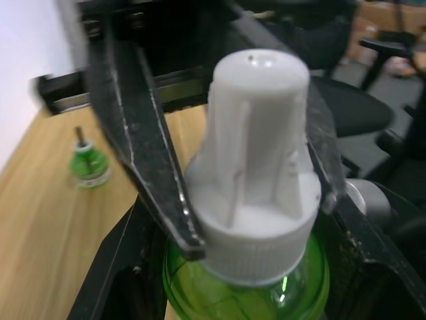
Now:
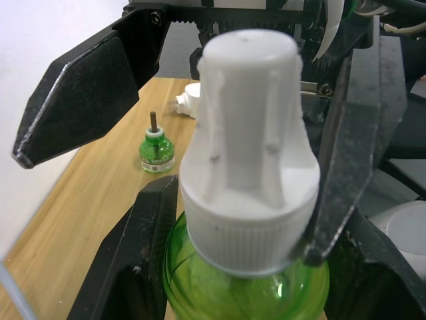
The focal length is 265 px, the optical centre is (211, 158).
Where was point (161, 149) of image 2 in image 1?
[93, 162]
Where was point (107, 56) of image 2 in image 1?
moved
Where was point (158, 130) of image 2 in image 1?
[86, 144]
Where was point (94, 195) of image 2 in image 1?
[23, 220]
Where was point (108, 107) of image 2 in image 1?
moved
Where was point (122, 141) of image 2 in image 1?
[51, 158]
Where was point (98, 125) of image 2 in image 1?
moved
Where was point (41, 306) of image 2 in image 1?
out of view
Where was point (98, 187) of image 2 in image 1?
[26, 211]
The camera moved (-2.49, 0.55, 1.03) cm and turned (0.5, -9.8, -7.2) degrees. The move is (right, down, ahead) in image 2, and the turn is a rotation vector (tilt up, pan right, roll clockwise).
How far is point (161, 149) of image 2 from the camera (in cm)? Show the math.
In image 1: (93, 162)
Lens distortion: small
Corrected for the turn = (93, 162) rotated by (-0.5, 9.8, 7.2) degrees = (144, 153)
Shift in x = 144 - 161 = -17 px
Pixels from centre = 144 - 211 = -67 px
Depth = (focal length * move right - pixels from centre * move ahead) / shift = (265 * (-2.49) - (-67) * 1.03) / (-17) = (-659.85 - (-69.01)) / (-17) = -590.84 / (-17) = 34.8 cm
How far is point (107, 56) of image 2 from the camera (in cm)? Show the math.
In image 1: it moved, so can't triangulate
Depth by eye ~ 8.3 cm
